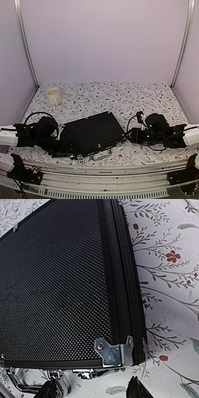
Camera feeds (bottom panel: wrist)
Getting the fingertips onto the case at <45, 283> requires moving 43 mm left, 19 mm up and 103 mm forward.
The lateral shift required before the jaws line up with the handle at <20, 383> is 105 mm left.
